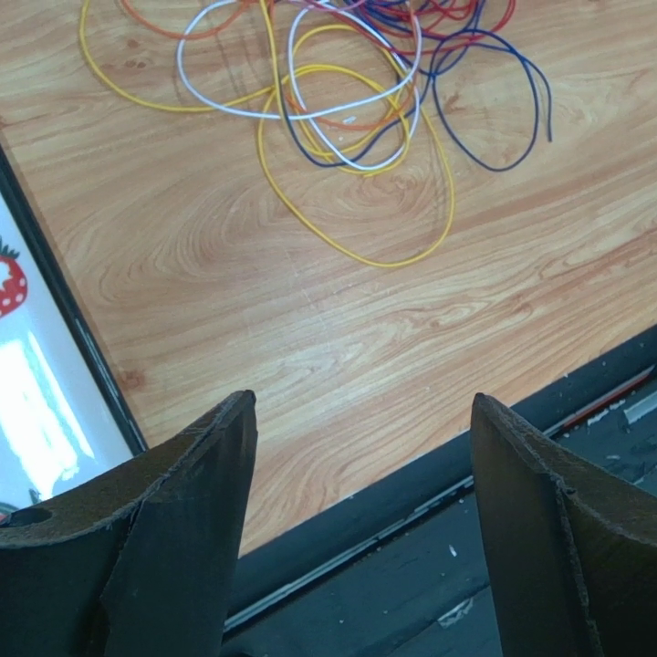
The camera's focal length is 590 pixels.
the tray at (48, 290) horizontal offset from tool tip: Left 15.5cm.
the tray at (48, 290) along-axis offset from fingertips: 11.7cm.
